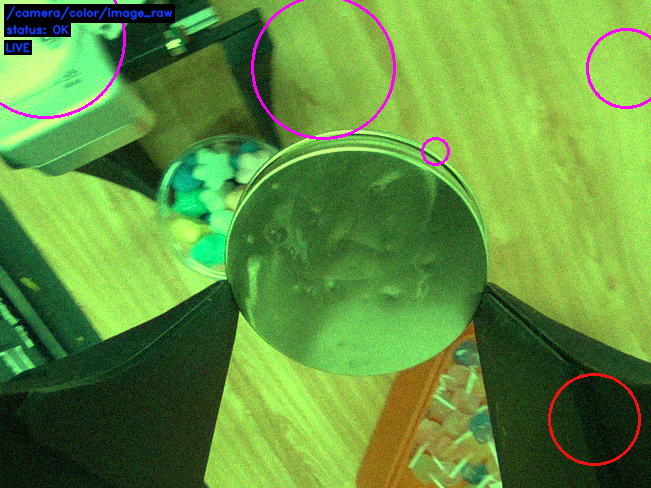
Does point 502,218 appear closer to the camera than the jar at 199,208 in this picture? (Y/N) N
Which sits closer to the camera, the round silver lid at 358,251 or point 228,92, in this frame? the round silver lid at 358,251
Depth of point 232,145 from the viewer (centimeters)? roughly 25.7 centimeters
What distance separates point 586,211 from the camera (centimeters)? roughly 33.7 centimeters
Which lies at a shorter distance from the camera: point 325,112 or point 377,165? point 377,165
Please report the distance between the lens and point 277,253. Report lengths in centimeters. roughly 13.6 centimeters
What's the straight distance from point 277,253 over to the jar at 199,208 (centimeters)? roughly 14.8 centimeters
